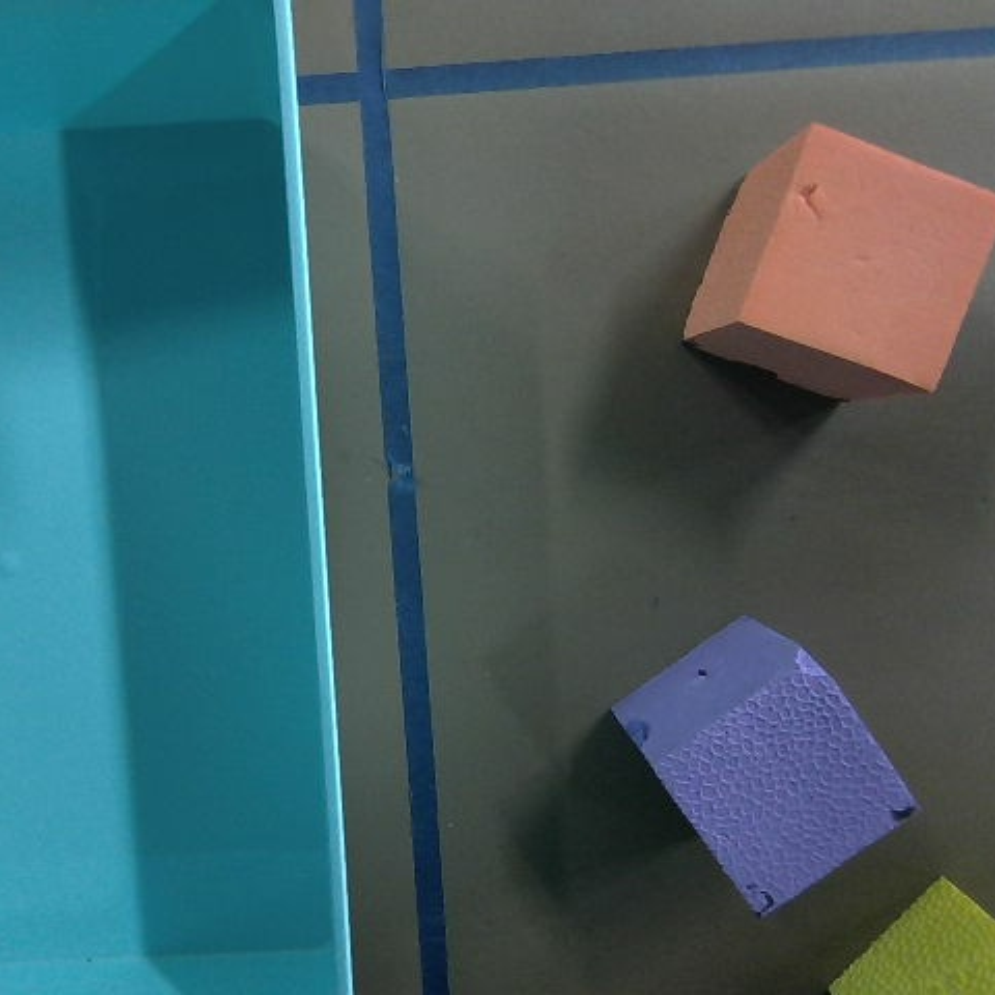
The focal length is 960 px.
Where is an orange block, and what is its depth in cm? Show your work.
Location: (850, 253)
Endpoints: (726, 223), (964, 316)
Apparent size = sqrt((964 - 726)**2 + (316 - 223)**2) = 256 px
Actual size ~ 7.9 cm
Distance from the camera = focal length * actual size / apparent size = 960 * 7.9 / 256 = 29.6 cm
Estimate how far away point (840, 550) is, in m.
0.35
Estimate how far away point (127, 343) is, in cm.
34.0
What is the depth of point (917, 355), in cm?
28.2
